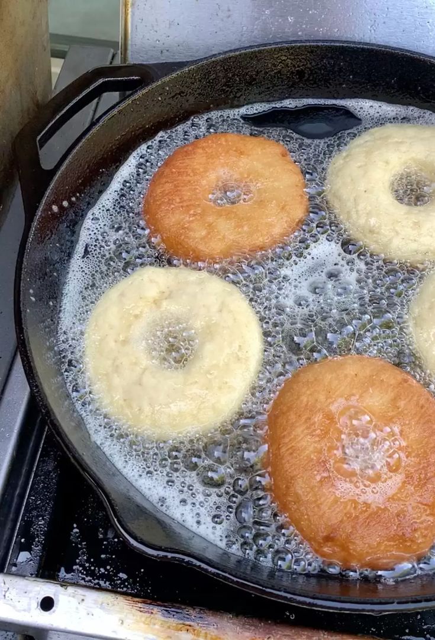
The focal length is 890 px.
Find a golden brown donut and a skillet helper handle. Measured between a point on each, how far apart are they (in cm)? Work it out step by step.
Golden brown donut: pixel (225, 197), depth ≈ 58.4 cm
Skillet helper handle: pixel (63, 116), depth ≈ 55.0 cm
Gap in the image plane ≈ 11.0 cm
Depth gap = 58.4 - 55.0 = 3.4 cm
Straight-line distance = √(gap in the image plane² + depth gap²) = √(11.0² + 3.4²) = 11.5 cm
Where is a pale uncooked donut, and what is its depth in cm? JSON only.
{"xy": [148, 376], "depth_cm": 50.9}
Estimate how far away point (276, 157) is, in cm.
58.8
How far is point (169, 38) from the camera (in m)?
0.623
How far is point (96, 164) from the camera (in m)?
0.587
